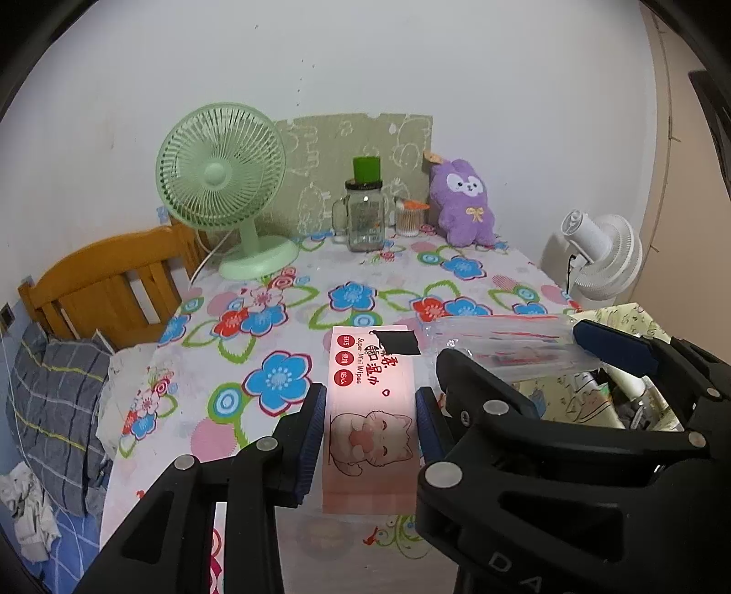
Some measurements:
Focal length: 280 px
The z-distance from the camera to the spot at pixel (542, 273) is 484 mm.
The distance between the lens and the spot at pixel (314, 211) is 617 mm.
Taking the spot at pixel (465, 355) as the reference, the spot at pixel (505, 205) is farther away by 579 mm.
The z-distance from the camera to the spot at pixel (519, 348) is 114 mm.
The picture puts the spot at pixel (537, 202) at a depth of 683 mm.
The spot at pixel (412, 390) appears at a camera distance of 120 mm.
